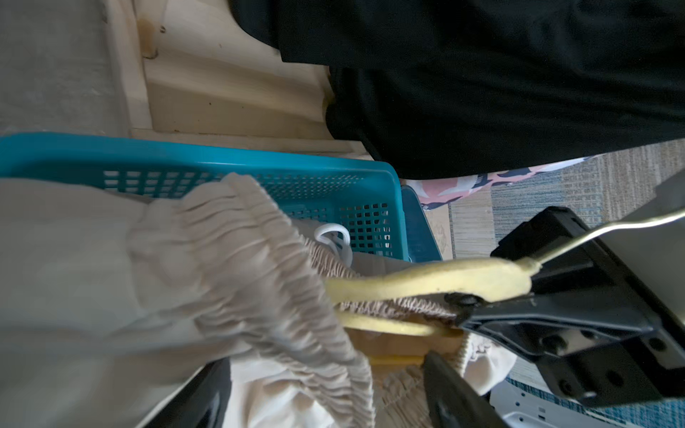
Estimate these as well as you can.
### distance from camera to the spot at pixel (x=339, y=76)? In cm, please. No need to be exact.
Approximately 31 centimeters

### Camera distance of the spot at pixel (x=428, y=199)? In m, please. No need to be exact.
Approximately 0.41 meters

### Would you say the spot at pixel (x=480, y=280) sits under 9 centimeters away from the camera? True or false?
False

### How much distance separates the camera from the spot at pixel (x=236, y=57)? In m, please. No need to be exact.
Approximately 0.27 meters

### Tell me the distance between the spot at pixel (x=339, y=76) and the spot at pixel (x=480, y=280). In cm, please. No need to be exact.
Approximately 29 centimeters

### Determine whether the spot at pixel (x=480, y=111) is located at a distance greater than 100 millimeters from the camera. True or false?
True

